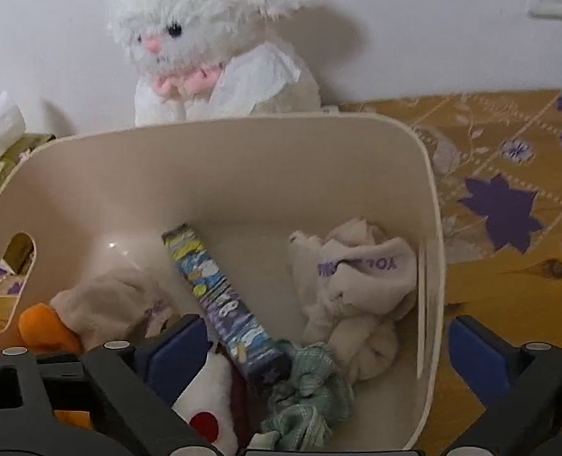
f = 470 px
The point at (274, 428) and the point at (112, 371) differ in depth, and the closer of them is the point at (112, 371).
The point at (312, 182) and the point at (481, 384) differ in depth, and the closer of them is the point at (481, 384).
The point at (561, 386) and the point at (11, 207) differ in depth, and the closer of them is the point at (561, 386).
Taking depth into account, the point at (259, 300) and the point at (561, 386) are 26 centimetres apart.
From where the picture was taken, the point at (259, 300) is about 33 centimetres away.
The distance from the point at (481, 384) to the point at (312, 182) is 22 centimetres.
